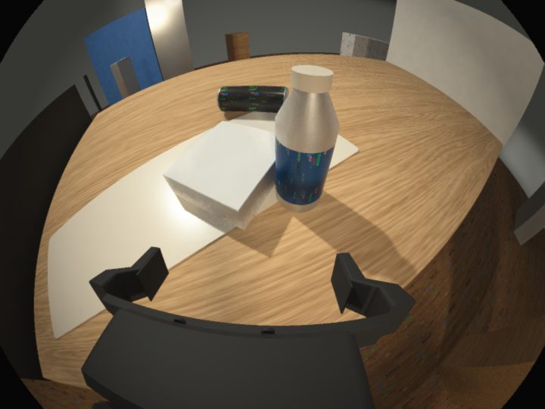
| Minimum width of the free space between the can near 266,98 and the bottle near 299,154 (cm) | 15 centimetres |
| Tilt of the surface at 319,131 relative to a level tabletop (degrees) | 64° |
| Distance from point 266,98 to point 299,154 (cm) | 22 centimetres |
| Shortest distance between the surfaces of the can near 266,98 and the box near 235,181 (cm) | 8 centimetres |
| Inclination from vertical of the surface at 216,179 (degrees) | 90° |
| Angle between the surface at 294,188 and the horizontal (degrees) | 90° |
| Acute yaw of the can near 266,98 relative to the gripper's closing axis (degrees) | 9° |
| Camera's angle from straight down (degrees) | 35° |
